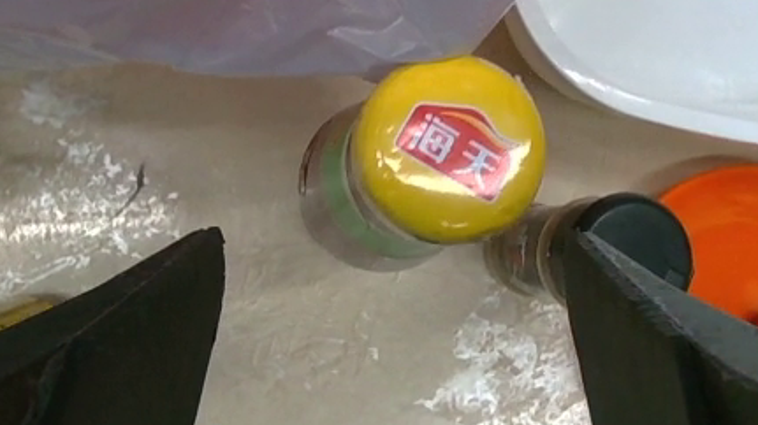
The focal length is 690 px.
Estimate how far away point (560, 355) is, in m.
0.304
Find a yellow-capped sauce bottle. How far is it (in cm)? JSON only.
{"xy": [424, 167], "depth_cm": 11.1}
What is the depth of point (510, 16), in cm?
26.4
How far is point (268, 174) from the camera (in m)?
0.294
